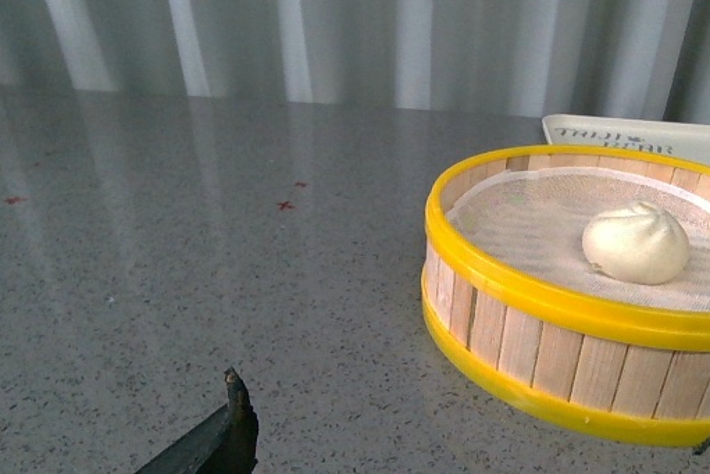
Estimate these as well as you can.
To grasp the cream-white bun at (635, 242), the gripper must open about 5.6 cm.
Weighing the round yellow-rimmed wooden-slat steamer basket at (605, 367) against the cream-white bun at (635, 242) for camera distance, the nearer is the round yellow-rimmed wooden-slat steamer basket.
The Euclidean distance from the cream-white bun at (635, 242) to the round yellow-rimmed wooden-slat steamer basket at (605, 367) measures 9.7 cm.
